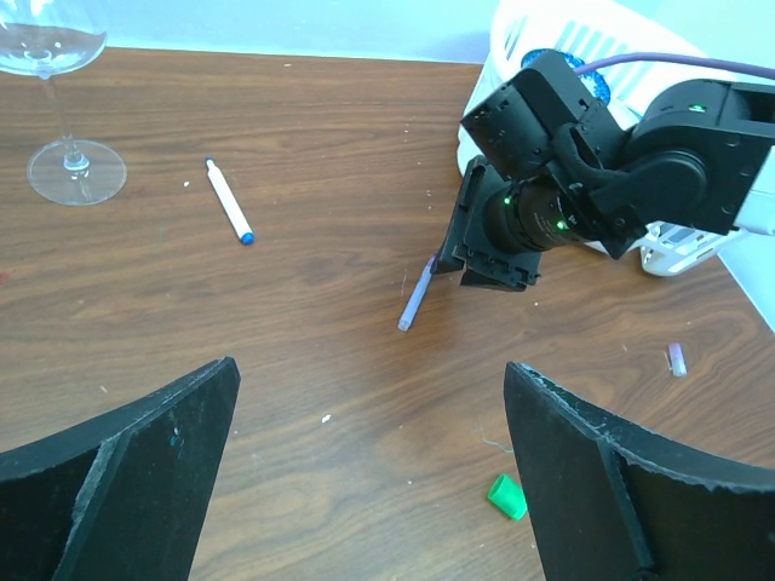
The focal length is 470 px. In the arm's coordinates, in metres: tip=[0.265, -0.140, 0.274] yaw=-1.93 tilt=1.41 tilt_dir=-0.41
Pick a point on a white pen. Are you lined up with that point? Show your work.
White pen: pixel (222, 188)
Where the gripper would land if it went straight down: (282, 500)
Offset right in the image ≈ -0.096 m
Offset up in the image ≈ 0.287 m
Image right, in the arm's axes = (cos(yaw), sin(yaw)) = (cos(-1.93), sin(-1.93)) = (-0.352, -0.936)
Image up, in the arm's axes = (-sin(yaw), cos(yaw)) = (0.936, -0.352)
Move = offset right × image right + offset up × image up = -0.096 × (-0.352, -0.936) + 0.287 × (0.936, -0.352) = (0.302, -0.011) m
Target = tip + move = (0.265, -0.140) + (0.302, -0.011) = (0.567, -0.151) m
Length of the move = √(0.302² + (-0.011)²) = 0.302 m
Lined up (within 0.02 m)? 0.302 ≥ 0.02, so no
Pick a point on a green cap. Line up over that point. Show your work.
Green cap: pixel (506, 495)
Where the gripper would land if it went straight down: (282, 500)
Offset right in the image ≈ 0.187 m
Offset up in the image ≈ 0.009 m
Image right, in the arm's axes = (cos(yaw), sin(yaw)) = (cos(-1.93), sin(-1.93)) = (-0.352, -0.936)
Image up, in the arm's axes = (-sin(yaw), cos(yaw)) = (0.936, -0.352)
Move = offset right × image right + offset up × image up = 0.187 × (-0.352, -0.936) + 0.009 × (0.936, -0.352) = (-0.057, -0.178) m
Target = tip + move = (0.265, -0.140) + (-0.057, -0.178) = (0.208, -0.318) m
Length of the move = √((-0.057)² + (-0.178)²) = 0.187 m
Lined up before the move (within 0.02 m)? 0.187 ≥ 0.02, so no
